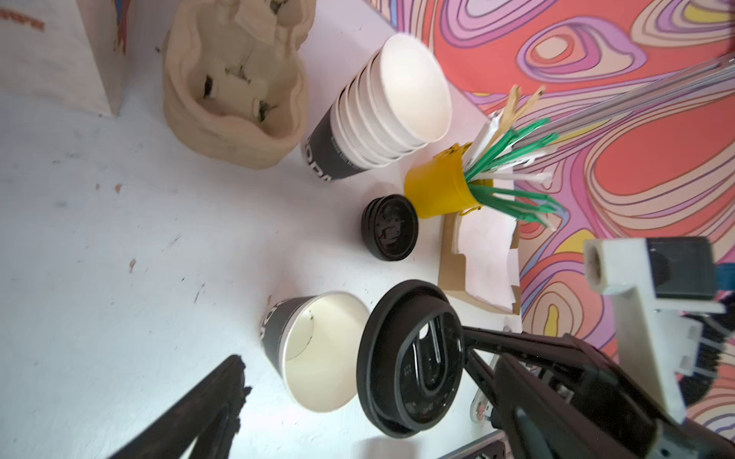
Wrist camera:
[request] Which sideways direction, left or right, would bring the gripper nearer to the tan pulp carrier as the camera sees it?
[reply] Left
[request] Which direction, right or left from the camera's perspective, does the lid travel if someone pushes it directly away from the tan pulp carrier?
[reply] Right
[request] Taking the top-left corner as the origin, which would have the minimum y pixel coordinate, the lid or the tan pulp carrier?
[reply] The tan pulp carrier
[request] If a point cloud filter discards everything nearer than a cutoff distance, which of the tan pulp carrier or the lid could survive while the other is cut?
[reply] The tan pulp carrier
[request] Suppose both were swapped for identical balls at the same spots. Which ball would appear larger, the tan pulp carrier or the lid?
[reply] The lid
